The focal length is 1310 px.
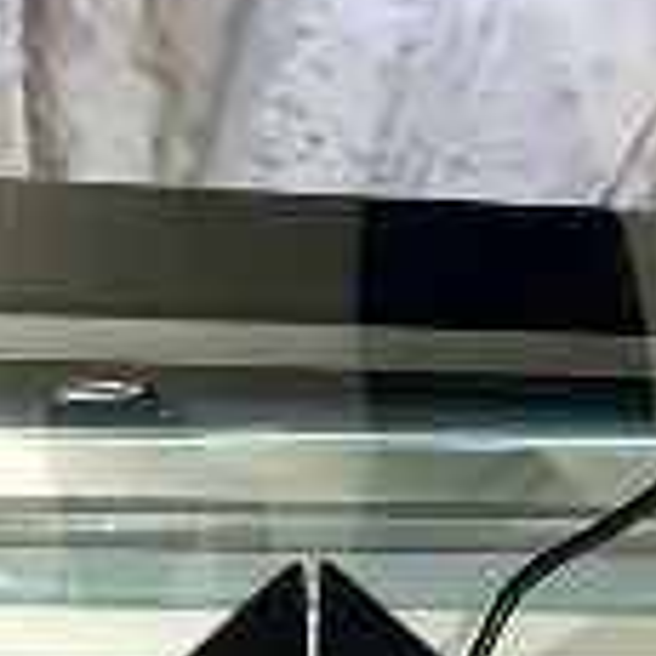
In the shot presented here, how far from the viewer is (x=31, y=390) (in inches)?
20.67

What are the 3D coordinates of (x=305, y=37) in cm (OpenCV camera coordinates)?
(-0.4, -4.8, 22.0)

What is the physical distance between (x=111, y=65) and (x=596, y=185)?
0.097m

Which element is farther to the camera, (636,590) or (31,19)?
(636,590)

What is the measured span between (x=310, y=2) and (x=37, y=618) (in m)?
0.376

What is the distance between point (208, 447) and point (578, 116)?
12.60 inches

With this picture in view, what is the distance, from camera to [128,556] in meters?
0.531

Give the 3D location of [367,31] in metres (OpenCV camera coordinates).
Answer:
(0.006, -0.048, 0.220)

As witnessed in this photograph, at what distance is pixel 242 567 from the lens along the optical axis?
53.4 cm

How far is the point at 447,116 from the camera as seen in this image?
236 mm

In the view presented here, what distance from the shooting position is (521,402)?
57.4 cm

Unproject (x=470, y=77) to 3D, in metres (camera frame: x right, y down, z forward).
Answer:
(0.024, -0.043, 0.230)

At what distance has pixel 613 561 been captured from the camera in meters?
0.571

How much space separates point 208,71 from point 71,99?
2.5 centimetres

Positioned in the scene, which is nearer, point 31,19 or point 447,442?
point 31,19

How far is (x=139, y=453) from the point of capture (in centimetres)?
53.1

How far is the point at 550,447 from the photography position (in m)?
0.571

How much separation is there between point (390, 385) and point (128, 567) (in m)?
0.134

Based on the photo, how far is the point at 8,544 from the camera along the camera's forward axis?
20.77 inches

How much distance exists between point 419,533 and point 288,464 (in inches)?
2.62

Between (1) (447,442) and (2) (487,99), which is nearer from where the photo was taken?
(2) (487,99)
